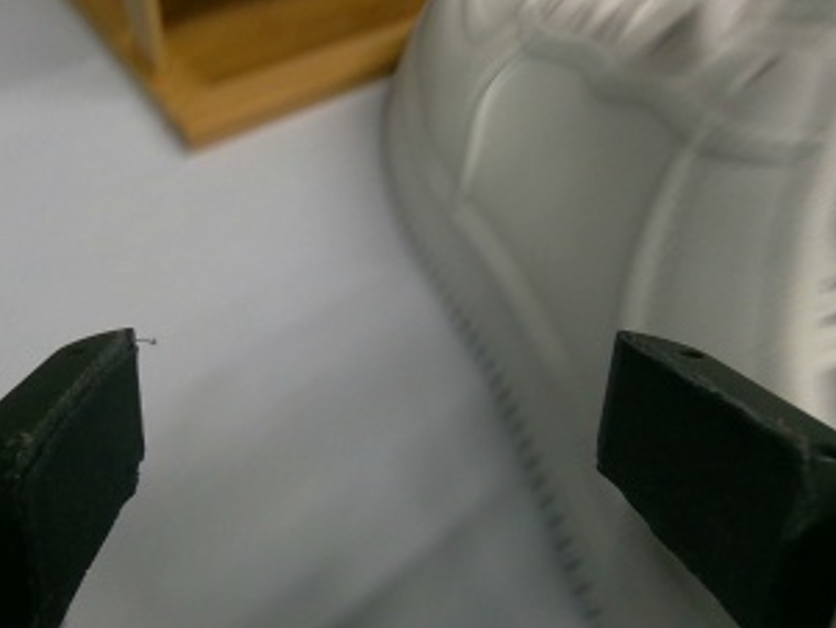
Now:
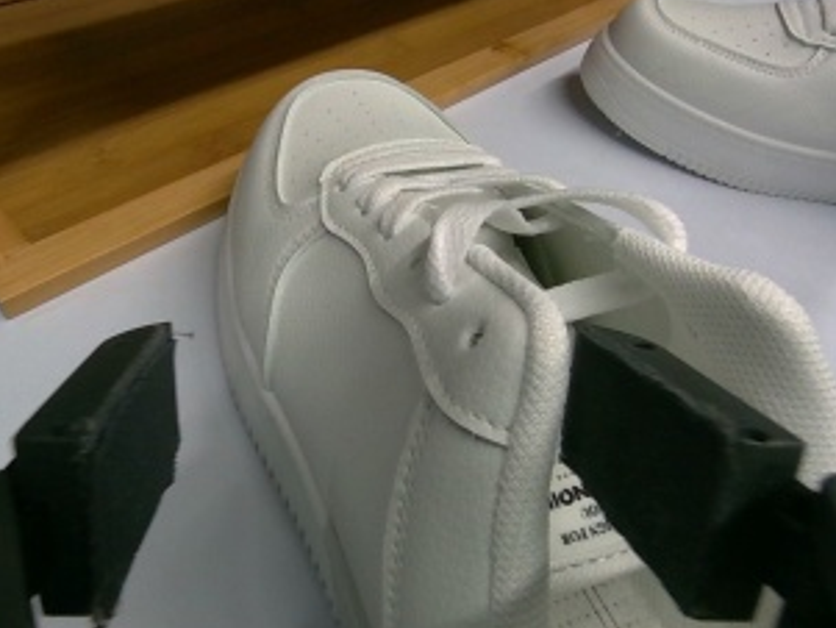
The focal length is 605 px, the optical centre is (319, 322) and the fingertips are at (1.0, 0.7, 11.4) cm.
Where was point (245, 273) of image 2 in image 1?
[433, 106]
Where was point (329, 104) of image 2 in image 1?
out of view
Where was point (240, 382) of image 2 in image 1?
[420, 211]
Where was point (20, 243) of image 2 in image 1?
[201, 88]
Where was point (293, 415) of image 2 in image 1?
[497, 217]
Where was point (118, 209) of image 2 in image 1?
[288, 64]
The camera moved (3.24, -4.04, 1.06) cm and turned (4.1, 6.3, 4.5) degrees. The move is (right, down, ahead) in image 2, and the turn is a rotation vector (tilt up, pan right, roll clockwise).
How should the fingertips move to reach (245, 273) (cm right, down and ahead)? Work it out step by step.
Match in image 1: (433, 106)
Lens distortion: small
Without the rotation = (433, 106) rotated by (-4.1, -6.3, -4.5) degrees = (349, 151)
Shift in y = 151 - 273 = -122 px
Pixels from centre = 151 - 322 = -171 px
Depth = (focal length * move down - pixels from centre * move ahead) / shift = (605 * (-4.04) - (-171) * 1.06) / (-122) = (-2444.2 - (-181.26)) / (-122) = -2262.94 / (-122) = 18.5 cm
Right of the camera = (x - centre x) * depth / focal length = (245 - 319) * 18.5 / 605 = -2.3 cm
Down from the camera = (y - centre y) * depth / focal length = (273 - 322) * 18.5 / 605 = -1.5 cm
From the fingertips = (right, down, depth) - fingertips = (-2.3, -1.5, 18.5) - (1.0, 0.7, 11.4) = (-3.3, -2.2, 7.1) cm
Would the fingertips close on that exact spot? no
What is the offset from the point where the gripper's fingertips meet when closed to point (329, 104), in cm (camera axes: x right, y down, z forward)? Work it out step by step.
Match in image 1: out of view, so can't triangulate
Estimated depth ≈ 21.3 cm
Right of the camera = (x - centre x) * depth / focal length = (329 - 319) * 21.3 / 605 = 0.4 cm
Down from the camera = (y - centre y) * depth / focal length = (104 - 322) * 21.3 / 605 = -7.7 cm
From the fingertips = (right, down, depth) - fingertips = (0.4, -7.7, 21.3) - (1.0, 0.7, 11.4) = (-0.6, -8.4, 9.9) cm
Would the fingertips close on that exact spot? no
